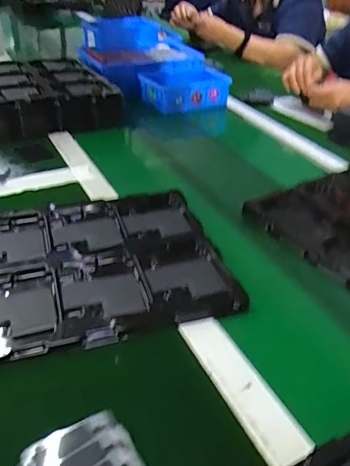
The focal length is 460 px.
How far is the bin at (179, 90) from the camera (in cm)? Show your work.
Edge pixels: (140, 94), (231, 83)
Real size ~ 23.0 cm
Apparent size = sqrt((231 - 140)**2 + (94 - 83)**2) = 92 px
Distance from the camera = focal length * real size / apparent size = 460 * 23.0 / 92 = 115.0 cm
